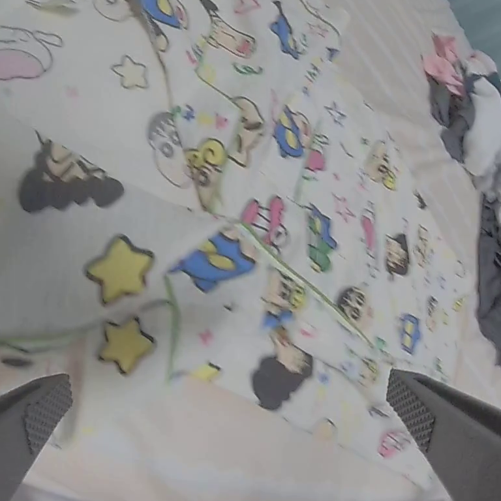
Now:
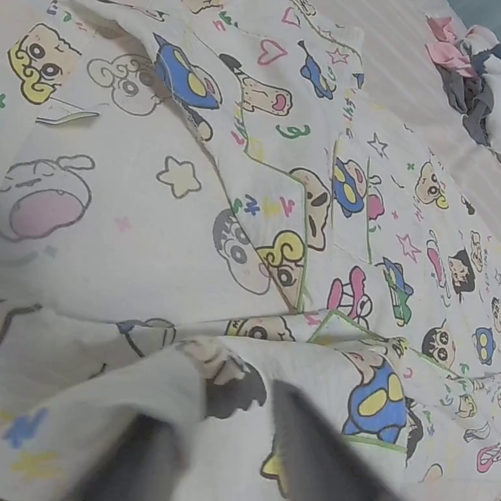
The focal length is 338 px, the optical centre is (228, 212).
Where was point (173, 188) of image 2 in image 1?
[123, 79]
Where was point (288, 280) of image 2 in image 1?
[205, 181]
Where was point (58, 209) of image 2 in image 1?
[23, 65]
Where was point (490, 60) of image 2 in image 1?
[480, 82]
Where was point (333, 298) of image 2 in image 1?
[247, 214]
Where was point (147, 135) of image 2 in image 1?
[113, 35]
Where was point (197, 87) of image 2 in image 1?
[164, 7]
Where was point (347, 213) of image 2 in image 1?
[283, 153]
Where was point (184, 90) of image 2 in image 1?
[152, 5]
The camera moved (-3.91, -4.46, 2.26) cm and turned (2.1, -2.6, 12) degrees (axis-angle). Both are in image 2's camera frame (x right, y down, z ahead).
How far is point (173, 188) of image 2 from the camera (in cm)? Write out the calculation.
Same point in image 1: (123, 79)
Lens distortion: too large to triangulate
Depth ≈ 16.5 cm
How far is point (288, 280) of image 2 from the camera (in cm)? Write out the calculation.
Same point in image 1: (205, 181)
Lens distortion: small
Without the rotation = (205, 181) rotated by (-2.1, 2.6, -12) degrees = (216, 197)
Parallax in y = 197 − 280 = -83 px
Pixels from centre = 197 − 212 = -15 px
Depth = (focal length × move down − pixels from centre × move ahead) ÷ parallax = (338 × (-4.46) − (-15) × 2.26) ÷ (-83) = (-1507.48 − (-33.9)) ÷ (-83) = -1473.58 ÷ (-83) = 17.8 cm
